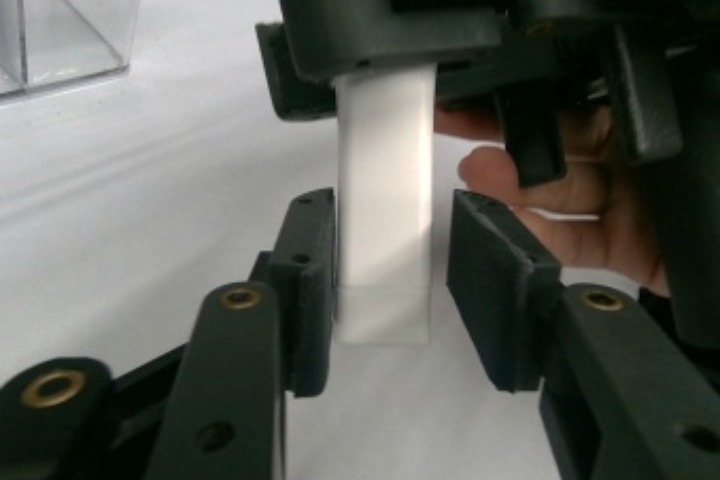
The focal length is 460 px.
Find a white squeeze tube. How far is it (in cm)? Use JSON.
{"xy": [385, 96], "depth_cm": 9.2}
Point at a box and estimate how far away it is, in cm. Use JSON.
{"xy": [22, 30], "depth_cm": 13.9}
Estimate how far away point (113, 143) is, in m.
0.165
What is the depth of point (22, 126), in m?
0.152
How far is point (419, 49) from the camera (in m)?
0.086
